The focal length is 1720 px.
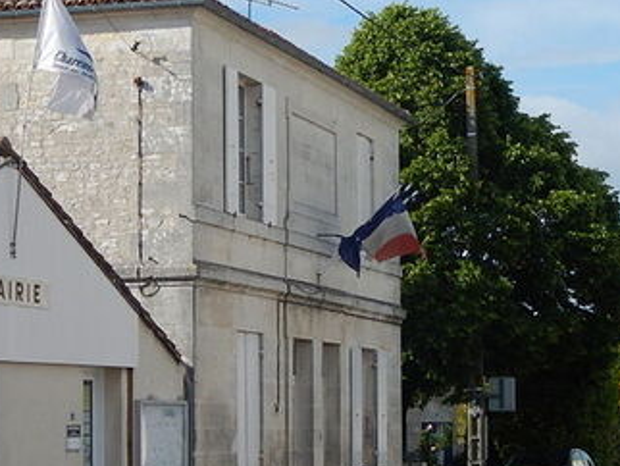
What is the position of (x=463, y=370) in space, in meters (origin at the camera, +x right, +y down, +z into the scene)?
(3.39, 3.05, 37.96)

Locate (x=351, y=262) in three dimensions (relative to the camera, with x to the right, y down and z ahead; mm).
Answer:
(706, 509, 29351)

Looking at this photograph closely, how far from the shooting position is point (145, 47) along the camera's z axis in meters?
24.5

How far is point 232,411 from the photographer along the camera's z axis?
25.4 metres

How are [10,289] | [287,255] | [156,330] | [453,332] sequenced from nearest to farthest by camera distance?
[10,289] → [156,330] → [287,255] → [453,332]

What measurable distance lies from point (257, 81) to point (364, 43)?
13.6 meters

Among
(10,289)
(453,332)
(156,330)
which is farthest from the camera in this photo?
(453,332)

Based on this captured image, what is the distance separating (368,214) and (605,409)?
1586 centimetres

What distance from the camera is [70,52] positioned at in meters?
18.3

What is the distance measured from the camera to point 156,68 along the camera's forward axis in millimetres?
24349

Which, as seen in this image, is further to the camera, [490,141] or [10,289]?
[490,141]

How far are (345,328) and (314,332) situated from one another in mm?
1721

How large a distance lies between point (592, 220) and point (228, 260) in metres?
16.1

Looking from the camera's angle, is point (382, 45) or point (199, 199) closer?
point (199, 199)

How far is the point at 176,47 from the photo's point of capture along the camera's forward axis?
2435 cm

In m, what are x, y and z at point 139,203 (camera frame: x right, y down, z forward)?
(-2.39, -0.41, 24.31)

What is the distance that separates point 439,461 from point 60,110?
25911 mm

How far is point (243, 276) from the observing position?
2570 centimetres

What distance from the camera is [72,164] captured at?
24748mm

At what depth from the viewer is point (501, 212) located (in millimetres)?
38047

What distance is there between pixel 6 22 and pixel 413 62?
15.5m

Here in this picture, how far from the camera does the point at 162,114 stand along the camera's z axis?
79.8 ft
